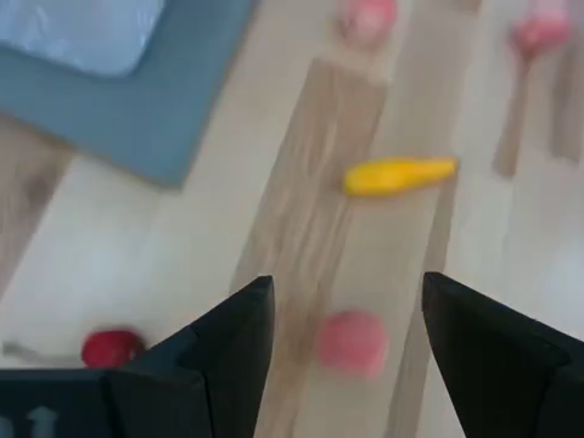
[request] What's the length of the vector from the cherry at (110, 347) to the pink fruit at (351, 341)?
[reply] 10.0 cm
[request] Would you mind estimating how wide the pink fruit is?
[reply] 3.4 cm
